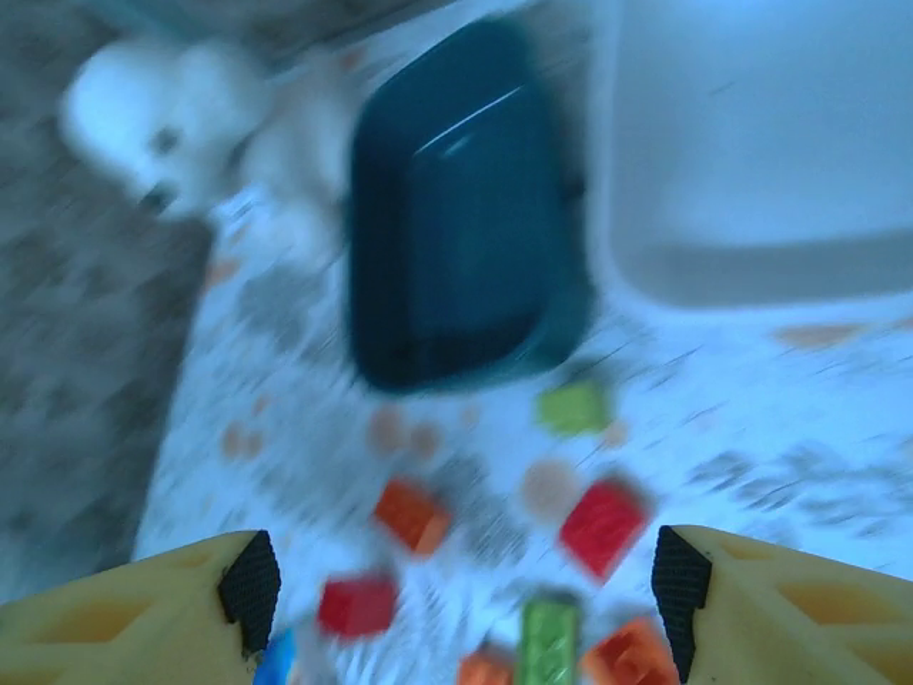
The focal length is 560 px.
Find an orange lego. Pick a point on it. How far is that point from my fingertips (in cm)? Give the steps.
Where the fingertips would meet: at (467, 554), depth ≈ 9.3 cm
Orange lego: at (404, 510), depth ≈ 36.8 cm
Forward = object depth − fingertip depth = 36.8 − 9.3 = 27.5 cm
Right of the fingertips ≈ -3.8 cm
Down from the fingertips ≈ 7.6 cm
Distance = √(forward² + right² + down²) = √(27.5² + (-3.8)² + 7.6²) = 28.8 cm
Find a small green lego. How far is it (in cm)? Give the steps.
Location: (572, 410)
Opposite edges: (537, 412), (608, 404)
Size in pixels = √((608 − 537)² + (412 − 404)²) = 71 px
Physical size ≈ 4.0 cm
Distance = focal length × physical size / size in pixels = 560 × 4.0 / 71 = 31.5 cm
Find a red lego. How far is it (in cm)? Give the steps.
Location: (607, 520)
Opposite edges: (578, 559), (627, 493)
Size in pixels = √((627 − 578)² + (559 − 493)²) = 82 px
Physical size ≈ 4.3 cm
Distance = focal length × physical size / size in pixels = 560 × 4.3 / 82 = 29.4 cm
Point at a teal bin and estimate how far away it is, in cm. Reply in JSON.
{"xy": [467, 281], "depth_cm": 40.5}
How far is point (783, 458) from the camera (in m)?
0.260
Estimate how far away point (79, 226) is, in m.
0.618
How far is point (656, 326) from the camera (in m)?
0.313
